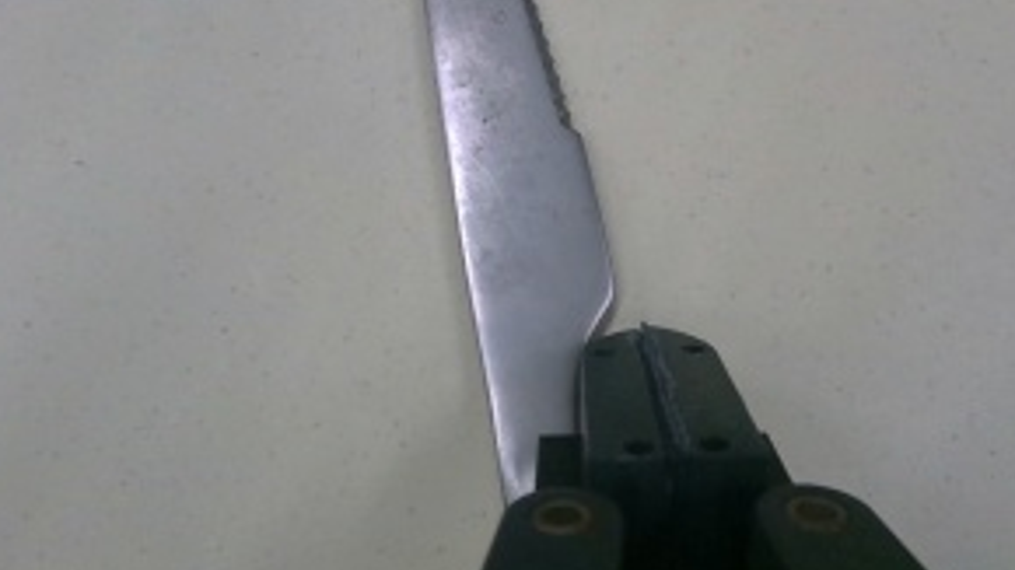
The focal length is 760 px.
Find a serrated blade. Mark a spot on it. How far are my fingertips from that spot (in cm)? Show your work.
Where the fingertips would meet: at (646, 390), depth ≈ 11.4 cm
Serrated blade: at (537, 260), depth ≈ 10.4 cm
Forward = object depth − fingertip depth = 10.4 − 11.4 = -1.0 cm
Right of the fingertips ≈ -1.6 cm
Down from the fingertips ≈ -1.8 cm
Straight-line distance = √(forward² + right² + down²) = √((-1.0)² + (-1.6)² + (-1.8)²) = 2.6 cm
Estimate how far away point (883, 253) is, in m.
0.119
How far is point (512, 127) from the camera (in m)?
0.108
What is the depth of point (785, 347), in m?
0.116
